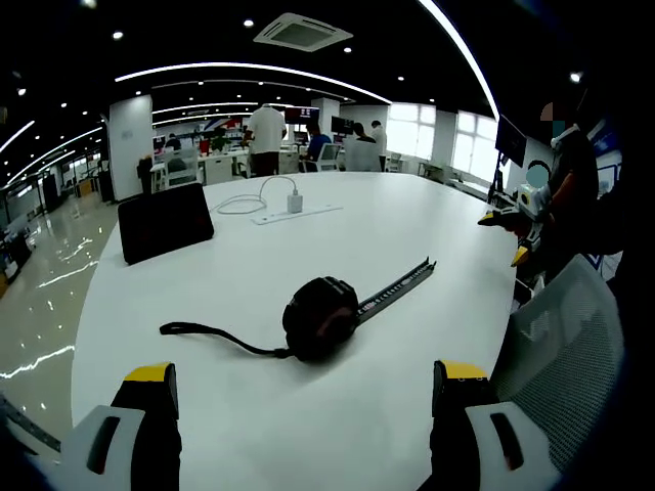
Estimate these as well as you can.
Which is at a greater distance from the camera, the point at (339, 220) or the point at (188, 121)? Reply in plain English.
The point at (188, 121) is the more distant one.
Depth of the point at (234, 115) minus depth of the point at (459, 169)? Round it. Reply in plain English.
Just about 1.0 metres.
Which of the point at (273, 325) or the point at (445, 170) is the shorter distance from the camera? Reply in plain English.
The nearer one is the point at (273, 325).
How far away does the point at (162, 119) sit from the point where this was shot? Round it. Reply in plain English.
About 4.0 metres from the camera.
